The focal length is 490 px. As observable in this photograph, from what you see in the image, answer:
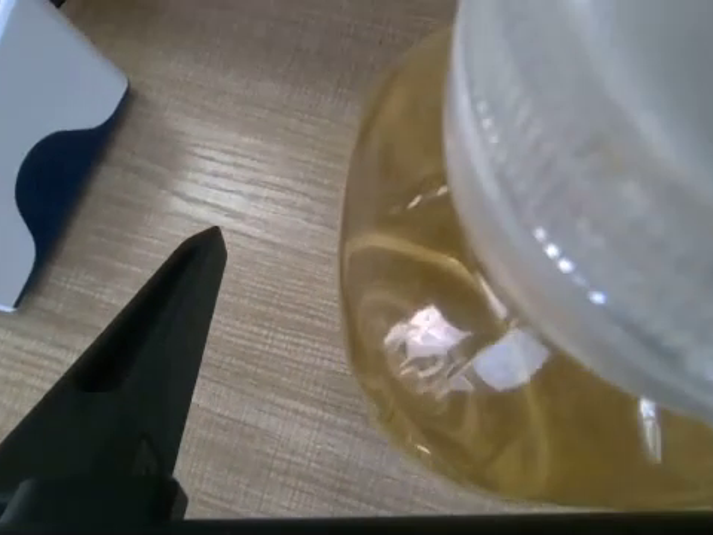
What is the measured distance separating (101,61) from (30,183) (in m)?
0.055

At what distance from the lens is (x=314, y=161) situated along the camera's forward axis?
210mm

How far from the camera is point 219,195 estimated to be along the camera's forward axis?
0.687 feet

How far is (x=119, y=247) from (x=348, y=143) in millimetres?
107

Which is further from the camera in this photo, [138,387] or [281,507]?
[281,507]

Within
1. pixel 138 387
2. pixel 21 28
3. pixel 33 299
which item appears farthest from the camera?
pixel 33 299

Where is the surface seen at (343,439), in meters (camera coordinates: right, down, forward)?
(-0.005, 0.065, 0.185)

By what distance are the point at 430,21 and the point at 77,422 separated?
216mm

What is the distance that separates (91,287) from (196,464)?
8.5 cm

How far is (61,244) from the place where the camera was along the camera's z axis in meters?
0.208

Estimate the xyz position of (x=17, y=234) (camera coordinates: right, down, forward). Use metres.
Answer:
(-0.127, -0.013, 0.184)

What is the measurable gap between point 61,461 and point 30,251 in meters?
0.157

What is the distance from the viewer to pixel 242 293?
199mm

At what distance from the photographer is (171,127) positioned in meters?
0.218

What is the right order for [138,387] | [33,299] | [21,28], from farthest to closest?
[33,299], [21,28], [138,387]

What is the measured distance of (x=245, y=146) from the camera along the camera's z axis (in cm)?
21.4

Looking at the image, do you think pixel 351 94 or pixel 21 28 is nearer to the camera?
pixel 21 28

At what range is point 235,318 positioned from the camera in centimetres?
19.7

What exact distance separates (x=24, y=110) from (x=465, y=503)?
8.20 inches

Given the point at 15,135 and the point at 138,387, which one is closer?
the point at 138,387

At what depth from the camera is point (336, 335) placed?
194mm

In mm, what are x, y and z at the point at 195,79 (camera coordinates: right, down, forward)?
(-73, -86, 222)

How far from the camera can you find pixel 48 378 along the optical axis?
197 mm
